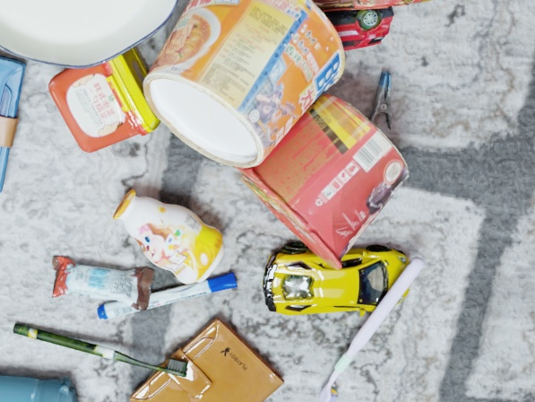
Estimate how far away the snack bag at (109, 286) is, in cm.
82.9
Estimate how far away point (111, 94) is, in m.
0.72
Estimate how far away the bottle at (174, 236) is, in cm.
79.9
